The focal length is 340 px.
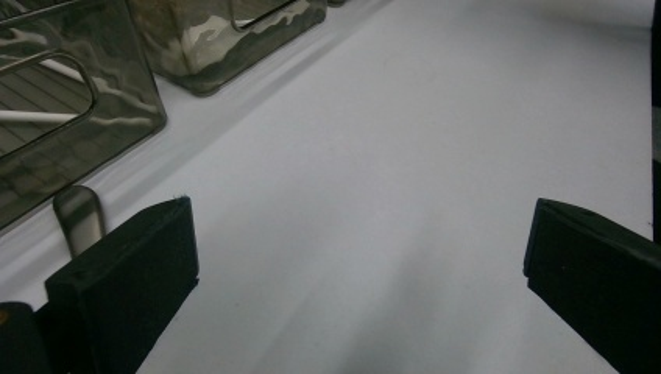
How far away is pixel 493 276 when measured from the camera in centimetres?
15.8

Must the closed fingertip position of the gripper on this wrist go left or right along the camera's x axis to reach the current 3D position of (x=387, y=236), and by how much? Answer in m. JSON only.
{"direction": "right", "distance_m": 0.019}

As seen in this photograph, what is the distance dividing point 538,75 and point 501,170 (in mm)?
126

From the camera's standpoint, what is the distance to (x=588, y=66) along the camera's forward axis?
0.288 metres

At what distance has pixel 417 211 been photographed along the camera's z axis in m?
0.179

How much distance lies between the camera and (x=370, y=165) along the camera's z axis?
0.196 m

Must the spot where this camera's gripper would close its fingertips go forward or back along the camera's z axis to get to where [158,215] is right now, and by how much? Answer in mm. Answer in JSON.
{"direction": "back", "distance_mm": 39}

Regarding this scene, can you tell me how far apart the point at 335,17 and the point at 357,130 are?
149mm

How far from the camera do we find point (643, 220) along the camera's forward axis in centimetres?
18.6

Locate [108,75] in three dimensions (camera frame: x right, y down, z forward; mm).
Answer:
(-105, -53, 158)

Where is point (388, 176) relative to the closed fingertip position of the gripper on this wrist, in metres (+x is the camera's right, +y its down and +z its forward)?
(0.023, -0.013, 0.079)

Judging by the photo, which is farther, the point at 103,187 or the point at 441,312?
the point at 103,187

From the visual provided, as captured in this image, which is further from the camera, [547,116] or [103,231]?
[547,116]

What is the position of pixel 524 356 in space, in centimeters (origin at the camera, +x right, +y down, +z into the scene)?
(7.9, 6.9, 13.7)

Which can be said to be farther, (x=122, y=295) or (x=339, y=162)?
(x=339, y=162)

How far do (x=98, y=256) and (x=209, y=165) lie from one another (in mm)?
131

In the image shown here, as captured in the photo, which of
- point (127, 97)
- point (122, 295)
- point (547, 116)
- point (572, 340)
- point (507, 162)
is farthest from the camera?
point (547, 116)

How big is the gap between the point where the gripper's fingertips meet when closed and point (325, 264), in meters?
0.053

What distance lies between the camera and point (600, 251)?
0.220 feet

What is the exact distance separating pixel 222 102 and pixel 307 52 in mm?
86

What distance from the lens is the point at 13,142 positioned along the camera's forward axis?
0.597ft

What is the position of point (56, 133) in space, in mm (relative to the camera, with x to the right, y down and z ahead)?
(-123, -24, 151)

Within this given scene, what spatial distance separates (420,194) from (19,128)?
22.7 cm

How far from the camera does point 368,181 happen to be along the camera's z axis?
18.9 cm

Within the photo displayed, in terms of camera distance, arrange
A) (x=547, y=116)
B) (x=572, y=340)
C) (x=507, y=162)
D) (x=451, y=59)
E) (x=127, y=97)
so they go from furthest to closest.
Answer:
(x=451, y=59) > (x=547, y=116) > (x=507, y=162) > (x=127, y=97) > (x=572, y=340)

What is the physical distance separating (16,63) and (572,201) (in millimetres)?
270

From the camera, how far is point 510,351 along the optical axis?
0.138 m
